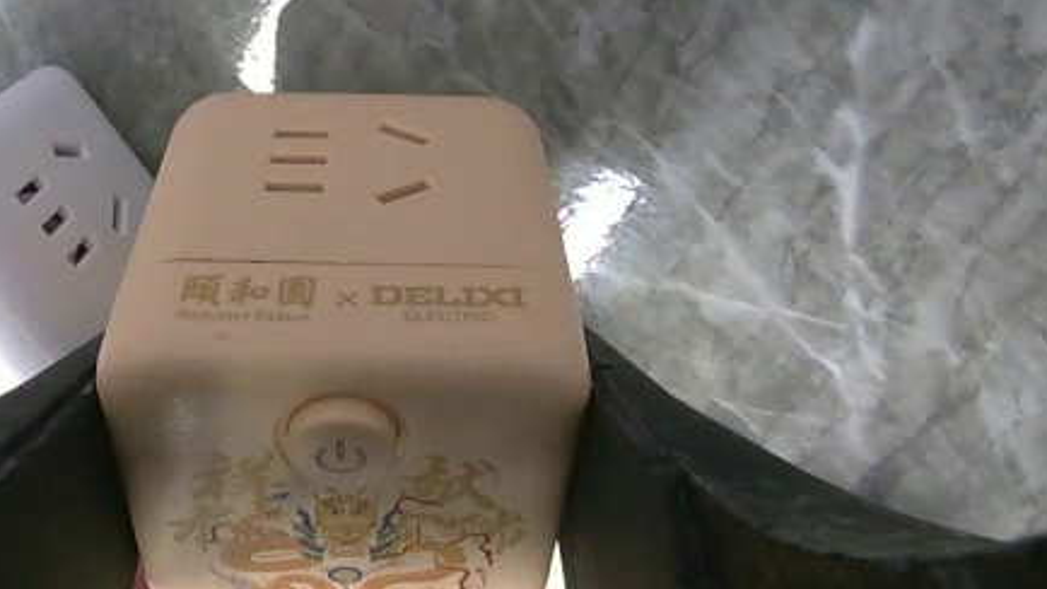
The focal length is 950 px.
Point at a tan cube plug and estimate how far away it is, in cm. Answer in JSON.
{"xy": [343, 363], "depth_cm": 10.1}
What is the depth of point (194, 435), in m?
0.10
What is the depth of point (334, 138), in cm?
12.9
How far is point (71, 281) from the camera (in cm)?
15.3
